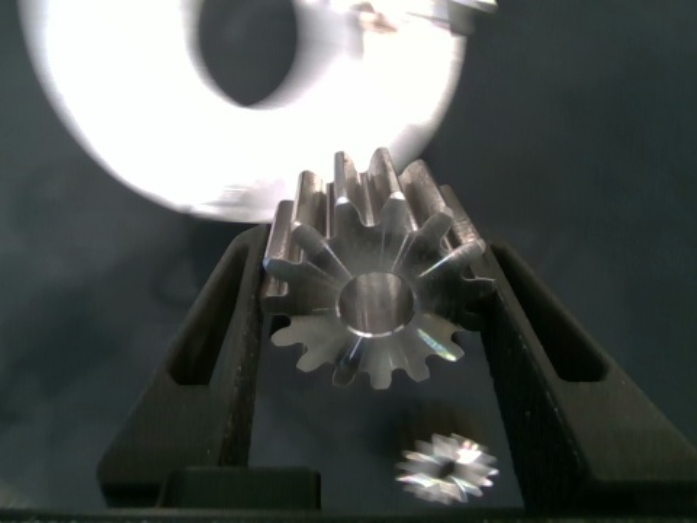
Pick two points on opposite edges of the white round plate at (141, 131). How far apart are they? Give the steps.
True size: about 14.5 cm
Opposite edges: (55, 111), (443, 111)
Apparent size = 443 - 55 = 388 px
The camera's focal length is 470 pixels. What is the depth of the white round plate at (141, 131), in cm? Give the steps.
Depth = focal length * true size / apparent size = 470 * 14.5 / 388 = 17.6 cm
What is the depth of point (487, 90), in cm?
17.4
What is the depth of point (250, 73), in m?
0.17
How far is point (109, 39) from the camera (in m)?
0.17
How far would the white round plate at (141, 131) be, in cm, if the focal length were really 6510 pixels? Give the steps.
Depth = focal length * true size / apparent size = 6510 * 14.5 / 388 = 243.3 cm
